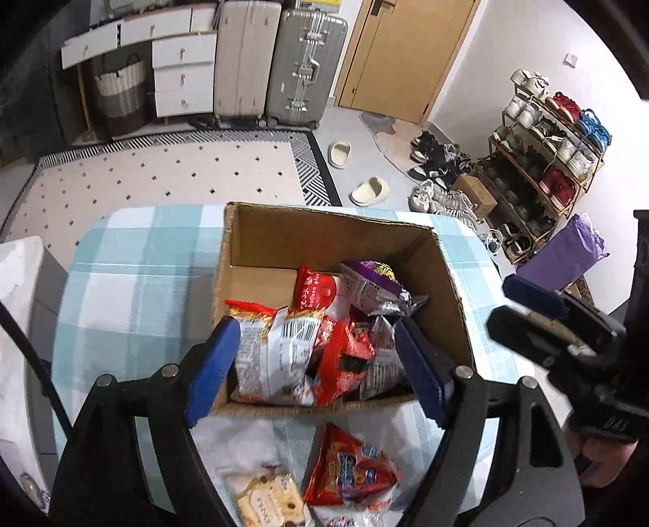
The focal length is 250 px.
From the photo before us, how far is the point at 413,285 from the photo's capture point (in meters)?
0.289

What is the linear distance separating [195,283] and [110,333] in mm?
130

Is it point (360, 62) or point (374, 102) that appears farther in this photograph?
point (374, 102)

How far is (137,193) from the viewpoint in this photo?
1032 millimetres

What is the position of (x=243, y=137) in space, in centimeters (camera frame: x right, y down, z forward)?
(-51.6, -81.1, 154.7)

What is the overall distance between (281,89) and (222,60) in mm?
519

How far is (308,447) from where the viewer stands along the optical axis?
7.87 inches

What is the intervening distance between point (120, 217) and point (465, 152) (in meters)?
3.094

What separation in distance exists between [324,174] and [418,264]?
1.302m

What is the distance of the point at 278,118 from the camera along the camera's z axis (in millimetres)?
1777

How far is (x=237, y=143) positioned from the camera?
148.3 cm

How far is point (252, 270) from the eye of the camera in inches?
11.89

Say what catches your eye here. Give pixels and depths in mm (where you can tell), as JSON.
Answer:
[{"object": "blue plaid tablecloth", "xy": [134, 276], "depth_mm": 257}, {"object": "cardboard box", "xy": [325, 231], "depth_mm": 257}, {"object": "red snack bag", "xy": [349, 470]}]

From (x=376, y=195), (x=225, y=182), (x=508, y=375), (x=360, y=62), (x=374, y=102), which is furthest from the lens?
(x=374, y=102)

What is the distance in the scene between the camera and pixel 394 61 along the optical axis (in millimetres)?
2139

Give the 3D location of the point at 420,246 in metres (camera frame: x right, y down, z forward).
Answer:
(0.122, -0.010, 0.283)

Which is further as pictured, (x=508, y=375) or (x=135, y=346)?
(x=508, y=375)

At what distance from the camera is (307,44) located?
1.303 meters
